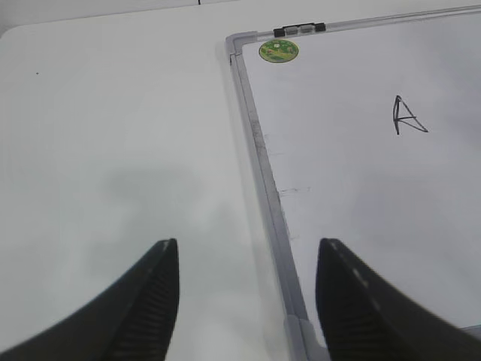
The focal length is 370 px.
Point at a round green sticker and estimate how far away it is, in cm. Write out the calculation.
Location: (278, 52)
Edge pixels: (259, 51), (298, 51)
Span in the image = 298 - 259 = 39 px
True span ≈ 5.3 cm
Distance from the camera = focal length · true span / span in the image = 370 · 5.3 / 39 = 50.3 cm
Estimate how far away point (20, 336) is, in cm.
30.2
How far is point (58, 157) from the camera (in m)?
0.42
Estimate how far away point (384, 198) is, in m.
0.36
